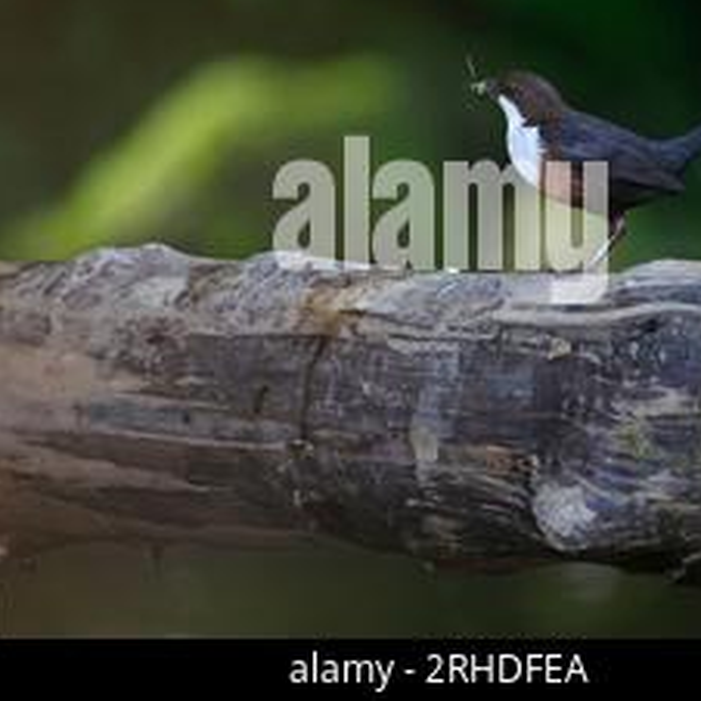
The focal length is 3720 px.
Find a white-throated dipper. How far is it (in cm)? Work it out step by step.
Pixel: (590, 141)
Opposite edges: (473, 88), (680, 181)
Span in pixels = √((680 − 473)² + (181 − 88)²) = 227 px
Real span ≈ 15.0 cm
Depth = focal length × real span ÷ span in pixels = 3720 × 15.0 ÷ 227 = 245.8 cm
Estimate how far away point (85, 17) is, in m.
2.806
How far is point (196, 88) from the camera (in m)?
2.782
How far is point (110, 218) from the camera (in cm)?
275.3
